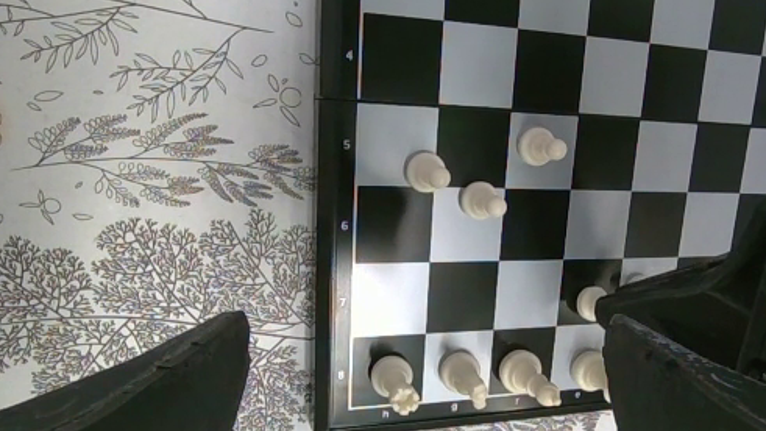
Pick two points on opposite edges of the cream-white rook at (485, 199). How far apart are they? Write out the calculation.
True size ≈ 1.7 cm
Edge pixels: (461, 204), (501, 196)
Size in the image = √((501 − 461)² + (204 − 196)²) = 41 px
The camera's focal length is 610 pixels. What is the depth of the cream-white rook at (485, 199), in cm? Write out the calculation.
Depth = focal length × true size ÷ size in the image = 610 × 1.7 ÷ 41 = 25.3 cm
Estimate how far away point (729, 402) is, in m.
0.090
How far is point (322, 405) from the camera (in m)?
0.257
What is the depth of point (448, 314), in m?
0.264
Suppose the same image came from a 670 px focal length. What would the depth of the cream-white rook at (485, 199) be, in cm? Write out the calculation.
Depth = focal length × true size ÷ size in the image = 670 × 1.7 ÷ 41 = 27.8 cm
